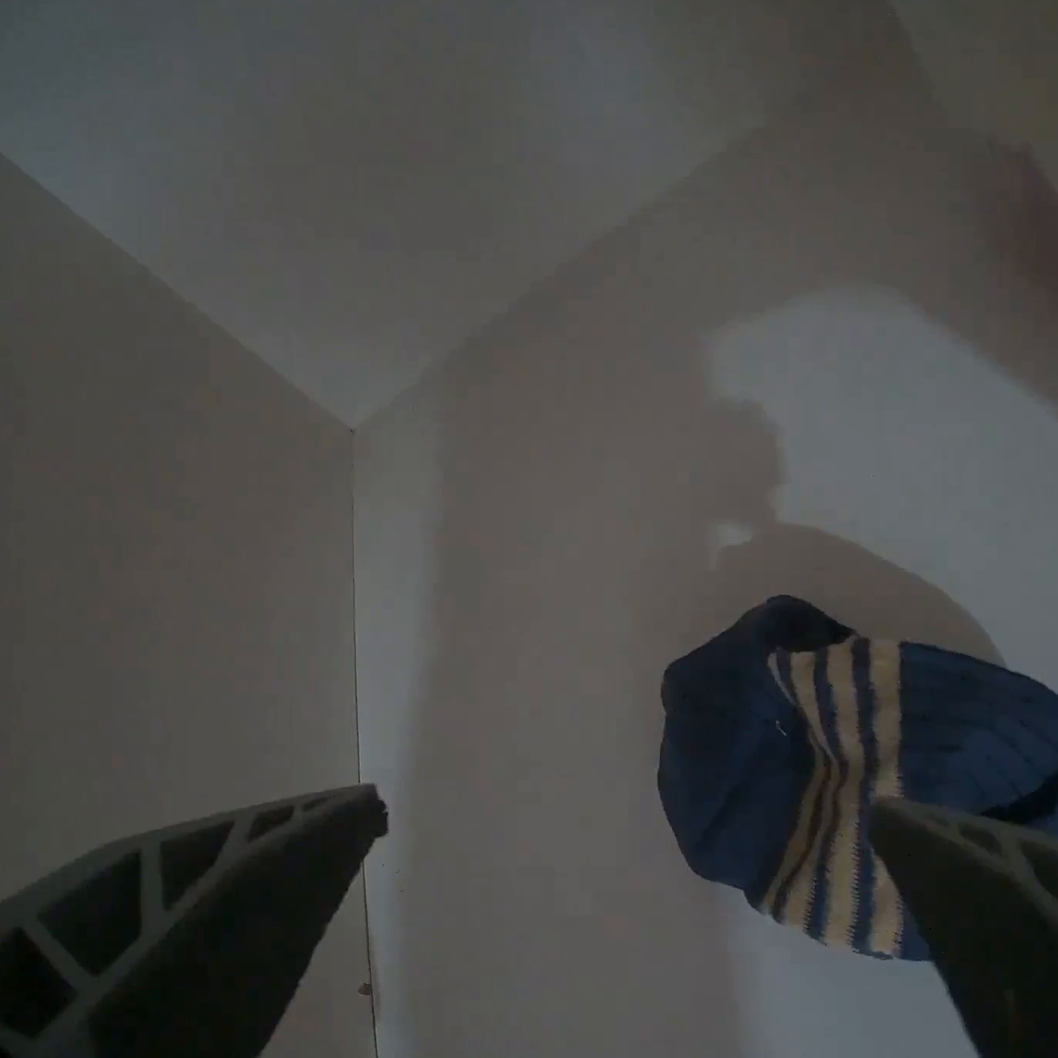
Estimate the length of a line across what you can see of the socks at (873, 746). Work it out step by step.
Actual size ≈ 8.3 cm
Edge pixels: (810, 937), (908, 641)
Size in the image = √((908 − 810)² + (937 − 641)²) = 312 px
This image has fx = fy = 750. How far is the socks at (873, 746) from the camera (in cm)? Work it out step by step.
Depth = focal length × actual size ÷ size in the image = 750 × 8.3 ÷ 312 = 20.0 cm
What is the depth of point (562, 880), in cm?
29.0
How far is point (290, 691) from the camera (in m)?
0.375
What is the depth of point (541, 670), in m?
0.343
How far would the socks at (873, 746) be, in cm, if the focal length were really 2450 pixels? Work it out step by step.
Depth = focal length × actual size ÷ size in the image = 2450 × 8.3 ÷ 312 = 65.2 cm
